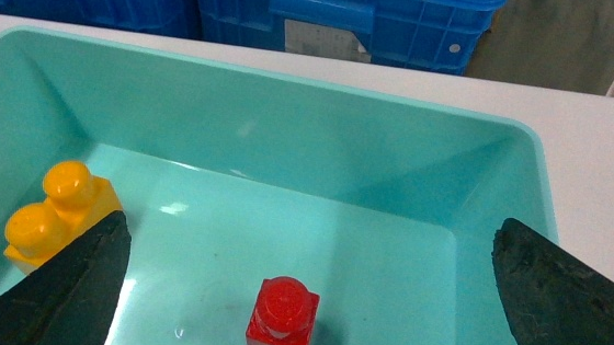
To push the red block at (x=284, y=325) toward the yellow two-stud block at (x=56, y=213), which side of the red block at (x=284, y=325) does my hand go on, right or left, from the camera's view? Right.
Is a rightward sweep from the image centre the one that risks meeting the yellow two-stud block at (x=56, y=213)? No.
